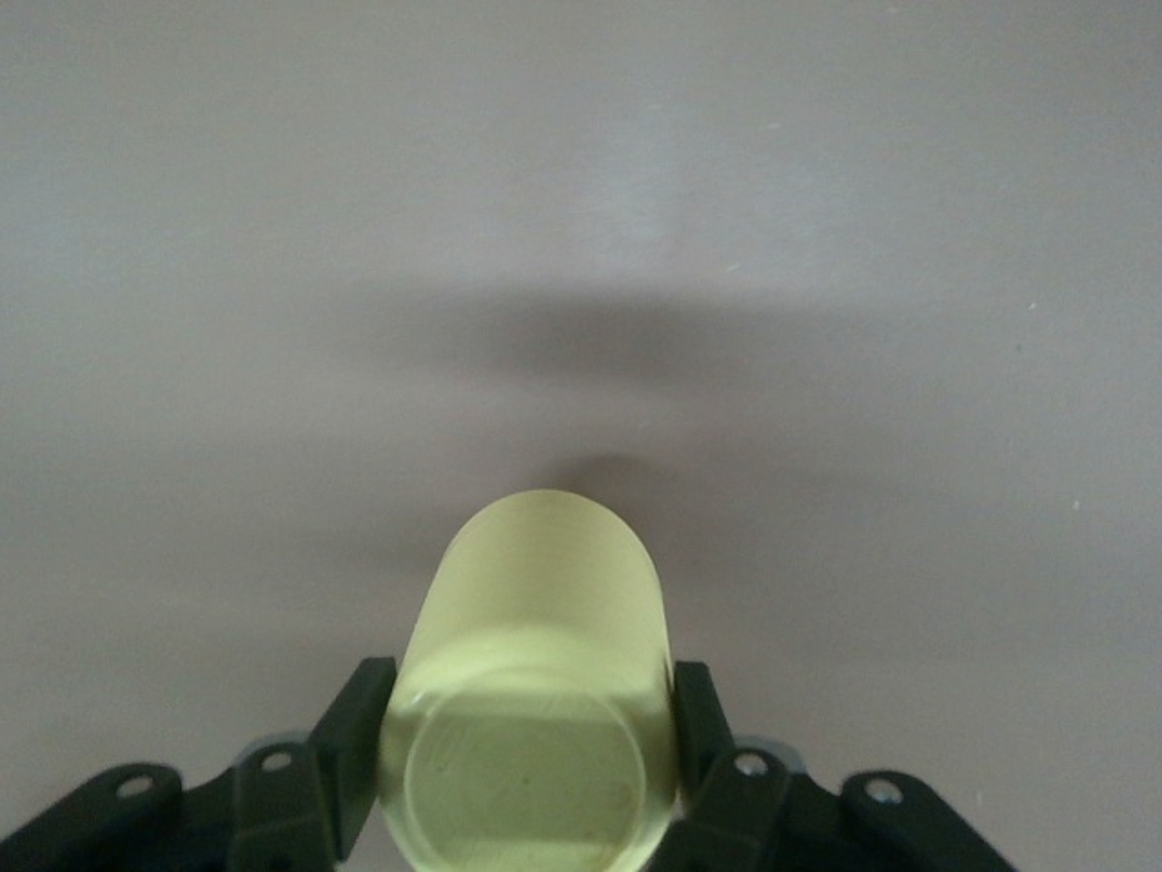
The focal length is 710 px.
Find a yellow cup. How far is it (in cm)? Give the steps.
Pixel: (527, 740)
Edges: (398, 681), (669, 681)
Size in the image = 669 - 398 = 271 px
True size ~ 5.3 cm
Depth = focal length * true size / size in the image = 710 * 5.3 / 271 = 13.9 cm
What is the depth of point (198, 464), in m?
0.295
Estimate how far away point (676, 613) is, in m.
0.297
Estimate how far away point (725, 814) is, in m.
0.098
